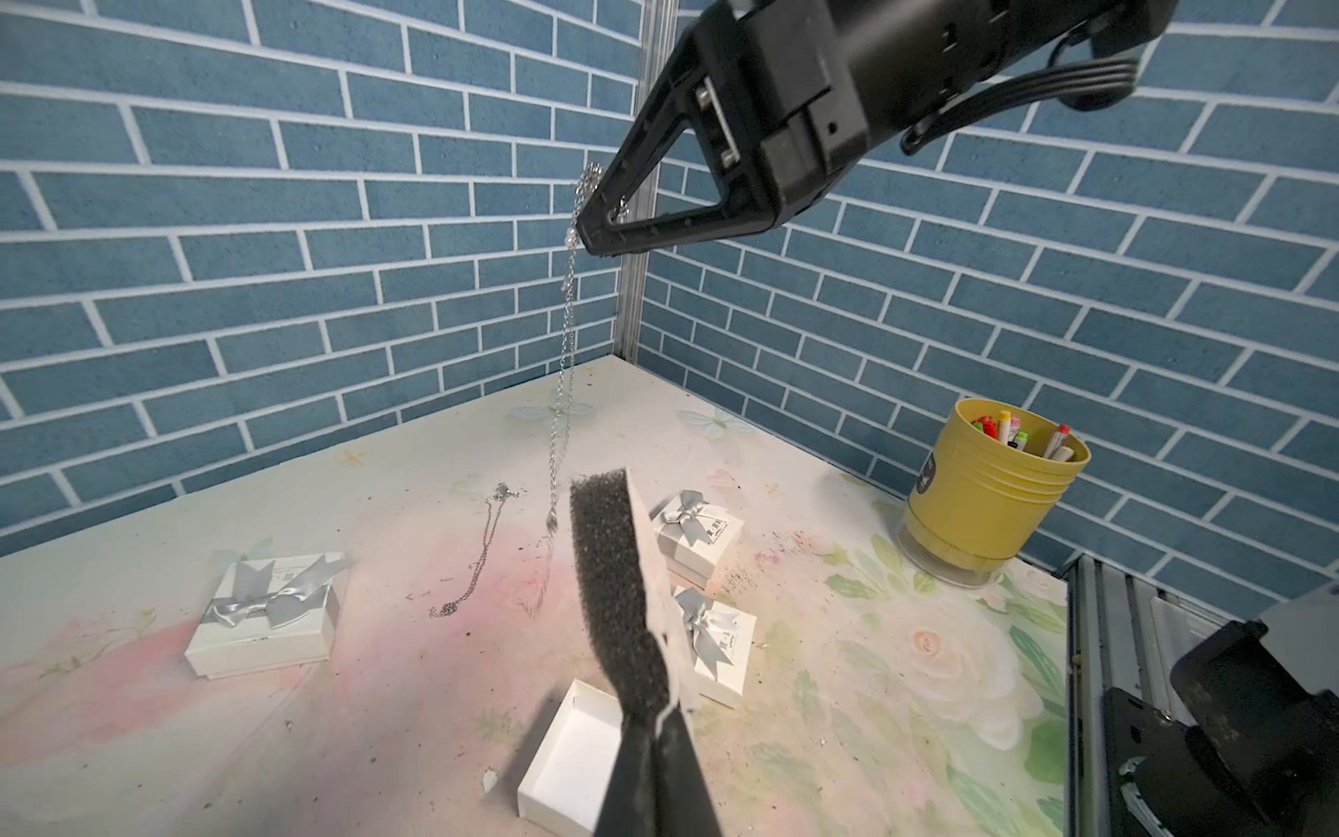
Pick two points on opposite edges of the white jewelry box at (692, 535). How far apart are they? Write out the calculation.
Real size ≈ 7.1 cm
Edge pixels: (658, 513), (723, 556)
Size in pixels = √((723 − 658)² + (556 − 513)²) = 78 px
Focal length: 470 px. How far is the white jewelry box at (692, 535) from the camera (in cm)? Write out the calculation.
Distance = focal length × real size ÷ size in pixels = 470 × 7.1 ÷ 78 = 42.8 cm
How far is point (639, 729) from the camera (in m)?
0.085
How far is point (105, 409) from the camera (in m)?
0.387
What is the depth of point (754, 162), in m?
0.148
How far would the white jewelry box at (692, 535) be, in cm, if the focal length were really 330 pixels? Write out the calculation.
Distance = focal length × real size ÷ size in pixels = 330 × 7.1 ÷ 78 = 30.0 cm
